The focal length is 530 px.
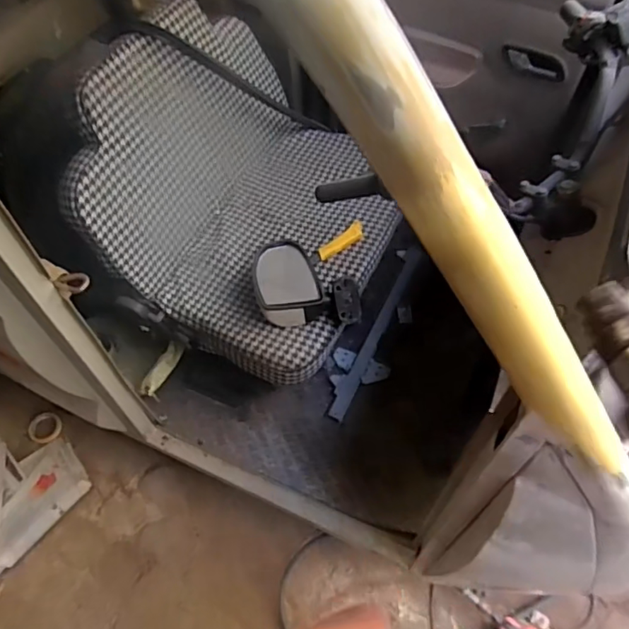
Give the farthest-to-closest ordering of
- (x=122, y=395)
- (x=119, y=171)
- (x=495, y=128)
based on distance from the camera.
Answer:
(x=495, y=128) > (x=122, y=395) > (x=119, y=171)

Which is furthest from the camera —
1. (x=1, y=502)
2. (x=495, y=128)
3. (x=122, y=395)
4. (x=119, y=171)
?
(x=1, y=502)

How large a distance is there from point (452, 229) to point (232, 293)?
2.760 ft

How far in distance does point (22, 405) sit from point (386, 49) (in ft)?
5.500

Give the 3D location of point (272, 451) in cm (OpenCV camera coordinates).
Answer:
(-10.1, 32.7, 125.2)

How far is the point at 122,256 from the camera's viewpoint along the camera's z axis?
1.023m

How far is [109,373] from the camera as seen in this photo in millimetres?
1070

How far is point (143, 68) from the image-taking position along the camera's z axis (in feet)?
3.335

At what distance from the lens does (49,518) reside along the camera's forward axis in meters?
1.441

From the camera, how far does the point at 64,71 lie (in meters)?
1.354

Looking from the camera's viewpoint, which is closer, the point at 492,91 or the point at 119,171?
the point at 119,171

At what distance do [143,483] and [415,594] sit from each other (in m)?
0.798

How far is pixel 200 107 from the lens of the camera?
3.793ft

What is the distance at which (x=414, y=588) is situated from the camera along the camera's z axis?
52.62 inches

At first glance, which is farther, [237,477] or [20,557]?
[20,557]

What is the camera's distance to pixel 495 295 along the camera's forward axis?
0.367 m

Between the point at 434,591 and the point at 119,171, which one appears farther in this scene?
the point at 434,591

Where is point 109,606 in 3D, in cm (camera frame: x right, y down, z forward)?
(-53.1, 75.4, 133.5)

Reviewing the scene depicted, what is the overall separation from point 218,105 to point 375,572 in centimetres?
120.0

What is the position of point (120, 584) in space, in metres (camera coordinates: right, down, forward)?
(-0.512, 0.714, 1.365)

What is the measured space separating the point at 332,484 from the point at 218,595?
18.59 inches

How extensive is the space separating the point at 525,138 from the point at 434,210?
3.624 feet

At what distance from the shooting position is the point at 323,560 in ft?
4.485
